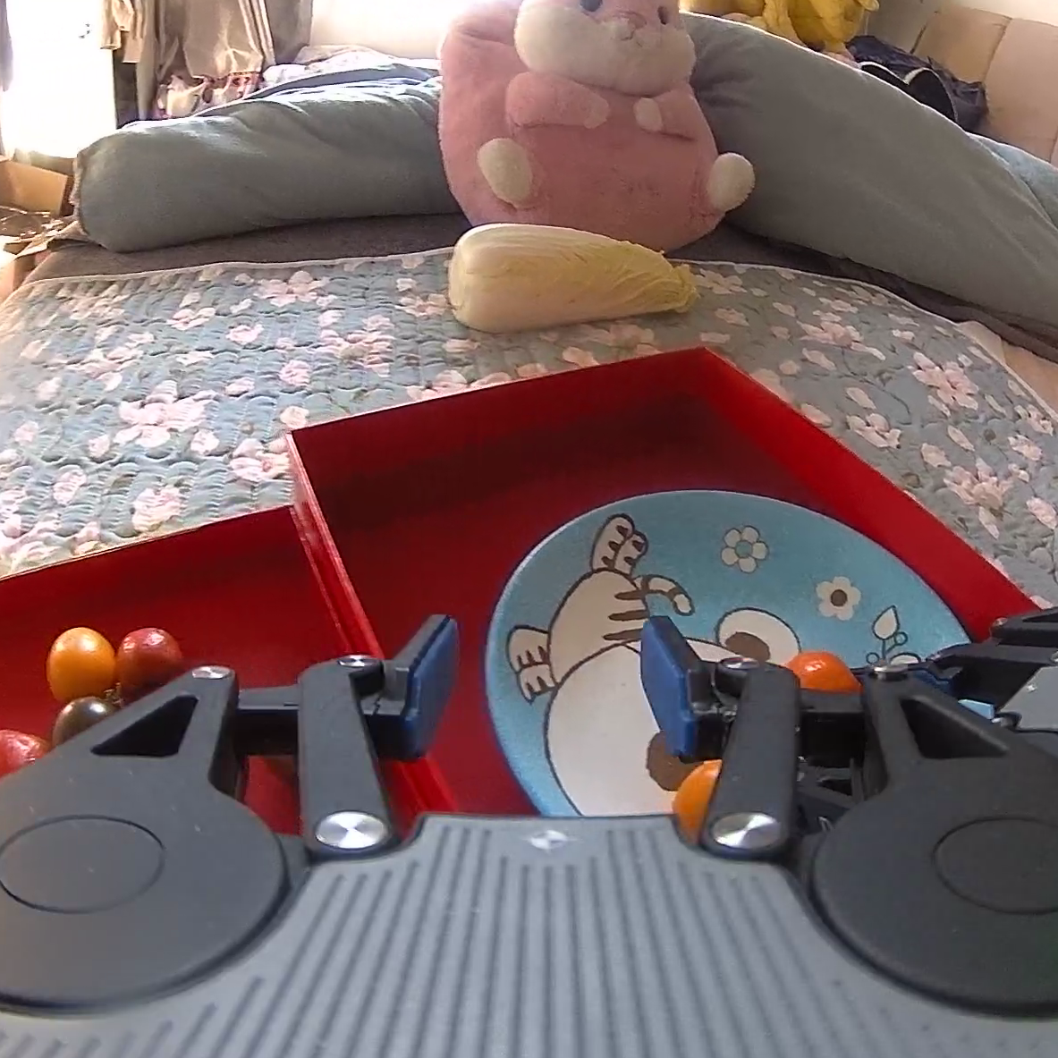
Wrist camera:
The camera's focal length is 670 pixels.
Under the convention that brightness falls off with distance from the lens in a depth image, which object shows up more dimly, the pink plush toy or the held tangerine at (823, 671)?
A. the pink plush toy
B. the held tangerine

A.

Which side of the held tangerine at (823, 671), left or right in the image, would need padding to protect it from a sideways knock against the napa cabbage?
A. right
B. left

B.

If you pan a magnifier downward starting at the photo's top edge, which of the pink plush toy or the held tangerine at (823, 671) does it pass over first?
A. the pink plush toy
B. the held tangerine

A.

With y measured upward from the image's bottom edge, which of the napa cabbage or the held tangerine at (823, 671) comes first when sorting by y ascending?
A. the held tangerine
B. the napa cabbage

A.

Consider two statements: the held tangerine at (823, 671) is to the right of the napa cabbage, and the held tangerine at (823, 671) is to the left of the napa cabbage. Which statement fails, the second claim or the first claim?
A. the first claim
B. the second claim

B.

To bring the camera into contact with one of the napa cabbage or the held tangerine at (823, 671), which needs more travel?
A. the napa cabbage
B. the held tangerine

A.

